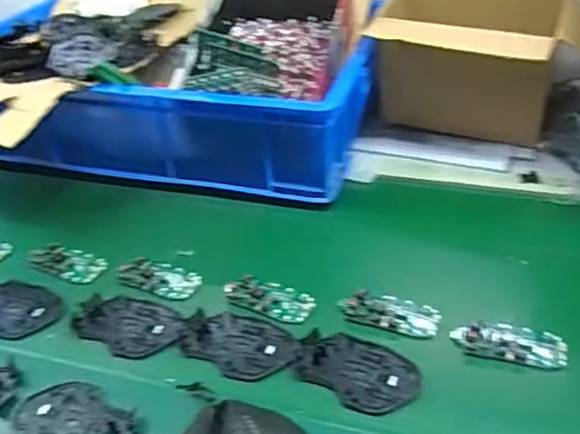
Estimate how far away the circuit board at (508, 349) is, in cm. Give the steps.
Edges: (449, 332), (568, 355)
Physical span ≈ 11.4 cm
Apparent span = √((568 − 449)² + (355 − 332)²) = 121 px
Focal length ≈ 610 px
Depth = focal length × physical span / apparent span = 610 × 11.4 / 121 = 57.5 cm
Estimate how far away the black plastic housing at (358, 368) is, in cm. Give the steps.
Edges: (299, 356), (419, 394)
Physical span ≈ 11.7 cm
Apparent span = √((419 − 299)² + (394 − 356)²) = 126 px
Depth = focal length × physical span / apparent span = 610 × 11.7 / 126 = 56.6 cm
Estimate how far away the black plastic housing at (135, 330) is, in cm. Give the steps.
Edges: (72, 317), (180, 338)
Physical span ≈ 11.4 cm
Apparent span = √((180 − 72)² + (338 − 317)²) = 110 px
Depth = focal length × physical span / apparent span = 610 × 11.4 / 110 = 63.2 cm
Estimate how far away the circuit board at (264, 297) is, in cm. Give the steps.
Edges: (225, 284), (311, 314)
Physical span ≈ 9.7 cm
Apparent span = √((311 − 225)² + (314 − 284)²) = 91 px
Depth = focal length × physical span / apparent span = 610 × 9.7 / 91 = 65.0 cm
